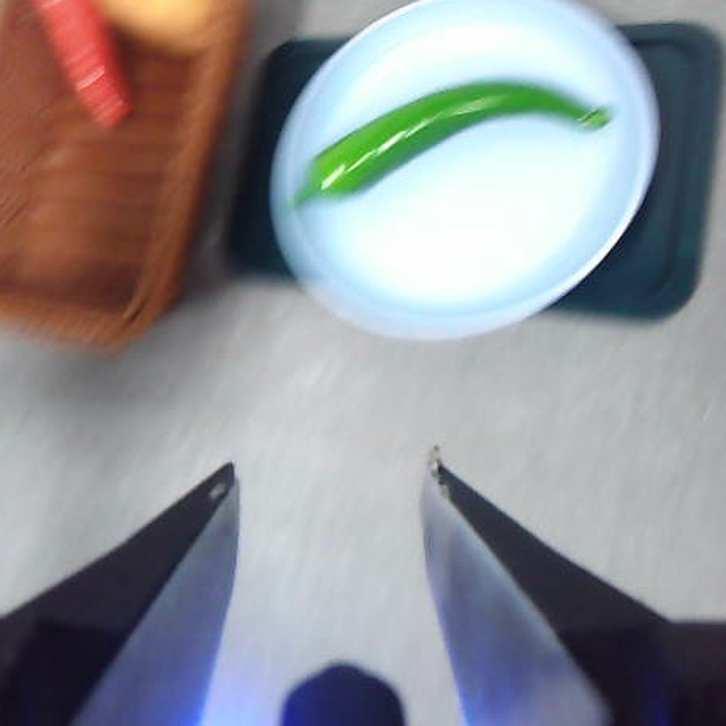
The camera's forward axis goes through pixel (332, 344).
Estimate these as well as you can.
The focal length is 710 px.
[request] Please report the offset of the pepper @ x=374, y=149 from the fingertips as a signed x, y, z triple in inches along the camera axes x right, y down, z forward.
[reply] (0.9, -5.4, 10.6)
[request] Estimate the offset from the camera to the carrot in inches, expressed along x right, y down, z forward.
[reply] (-6.4, -7.7, 18.0)
